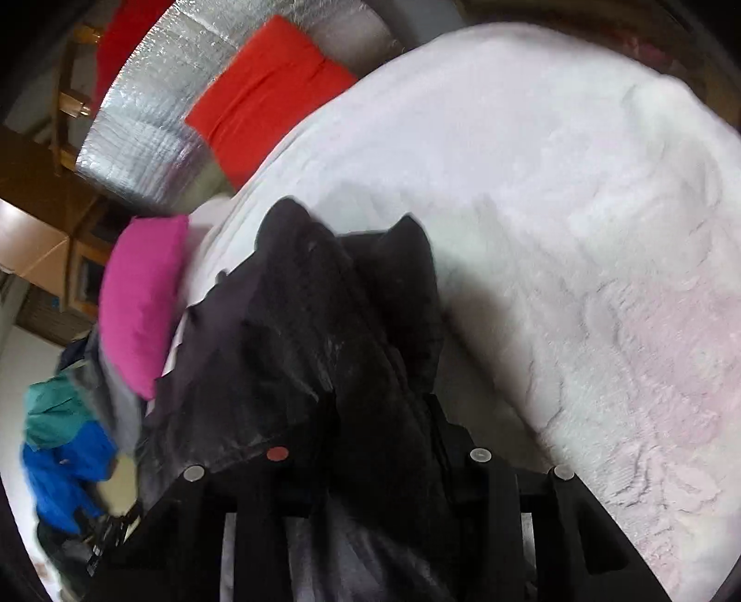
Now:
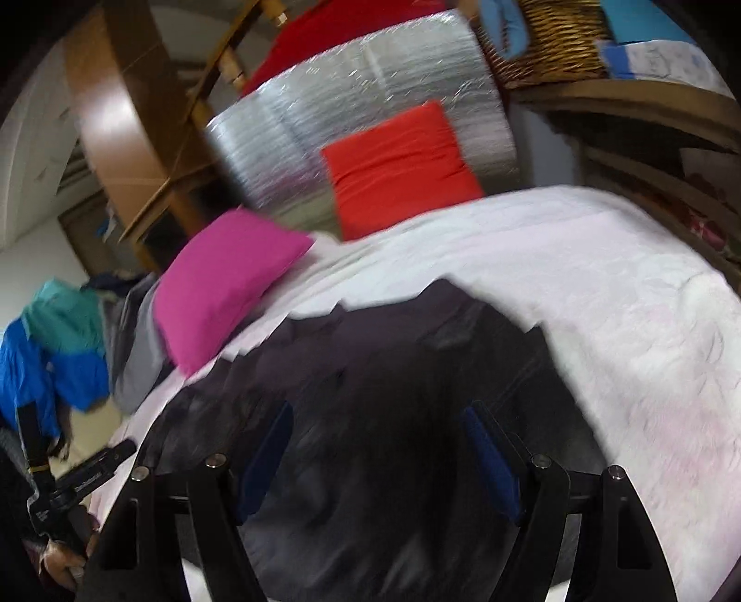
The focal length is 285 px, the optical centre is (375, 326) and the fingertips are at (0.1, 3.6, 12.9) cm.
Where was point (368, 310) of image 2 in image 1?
[239, 267]
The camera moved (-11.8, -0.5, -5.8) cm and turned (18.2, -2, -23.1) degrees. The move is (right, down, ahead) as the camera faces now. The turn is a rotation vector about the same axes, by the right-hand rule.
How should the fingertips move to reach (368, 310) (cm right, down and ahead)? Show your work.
In image 1: (239, 267)
Lens distortion: too large to triangulate
Depth by eye ≈ 35.3 cm
Right of the camera = (x − centre x) × depth ÷ focal length = (368 − 375) × 35.3 ÷ 285 = -0.9 cm
Down from the camera = (y − centre y) × depth ÷ focal length = (310 − 326) × 35.3 ÷ 285 = -2.0 cm
From the fingertips = (right, down, depth) − fingertips = (-0.9, -2.0, 35.3) − (0.1, 3.6, 12.9) = (-1.0, -5.6, 22.4) cm
Between the fingers? no
